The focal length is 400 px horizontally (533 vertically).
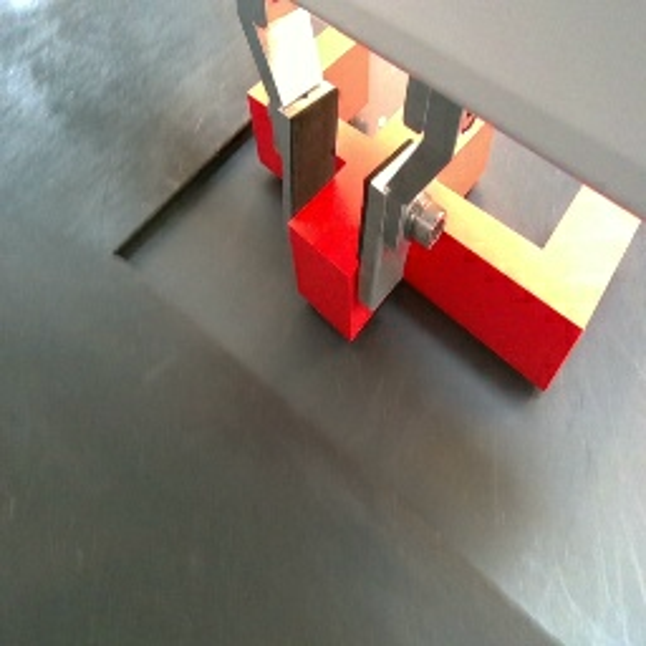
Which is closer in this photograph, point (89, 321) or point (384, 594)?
point (384, 594)

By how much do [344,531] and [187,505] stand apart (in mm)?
39

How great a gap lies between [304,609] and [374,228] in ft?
0.281

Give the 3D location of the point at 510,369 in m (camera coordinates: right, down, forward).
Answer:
(0.074, 0.013, 0.149)

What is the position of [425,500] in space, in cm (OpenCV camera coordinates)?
(3.6, 4.3, 13.0)

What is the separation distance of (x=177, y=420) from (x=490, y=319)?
11.7 cm

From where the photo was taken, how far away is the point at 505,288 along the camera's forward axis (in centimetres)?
14.1

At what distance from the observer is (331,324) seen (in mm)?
164

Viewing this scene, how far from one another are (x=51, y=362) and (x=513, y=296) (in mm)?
143

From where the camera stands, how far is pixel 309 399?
0.491 feet

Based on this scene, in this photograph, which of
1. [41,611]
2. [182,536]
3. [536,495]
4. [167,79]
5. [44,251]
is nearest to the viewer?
[41,611]

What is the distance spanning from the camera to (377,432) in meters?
0.142

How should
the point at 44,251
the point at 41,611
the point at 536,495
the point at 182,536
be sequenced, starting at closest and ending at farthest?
the point at 41,611
the point at 182,536
the point at 536,495
the point at 44,251

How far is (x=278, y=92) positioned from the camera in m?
0.137

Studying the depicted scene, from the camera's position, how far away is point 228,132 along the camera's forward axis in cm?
21.5

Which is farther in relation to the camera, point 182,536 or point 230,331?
point 230,331

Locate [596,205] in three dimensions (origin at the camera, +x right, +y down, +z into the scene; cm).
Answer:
(10.7, -3.4, 14.9)

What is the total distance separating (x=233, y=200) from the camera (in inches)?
8.10

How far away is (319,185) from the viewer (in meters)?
0.169

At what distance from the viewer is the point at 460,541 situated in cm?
12.3

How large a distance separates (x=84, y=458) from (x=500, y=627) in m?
0.100

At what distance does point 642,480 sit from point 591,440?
16 millimetres
